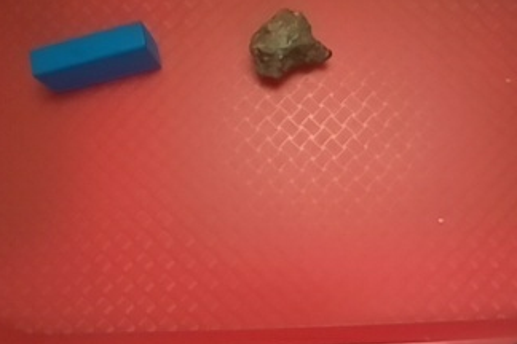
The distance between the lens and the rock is 10.5 inches.
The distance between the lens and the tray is 11.0 inches.
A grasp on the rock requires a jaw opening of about 1.5 inches.
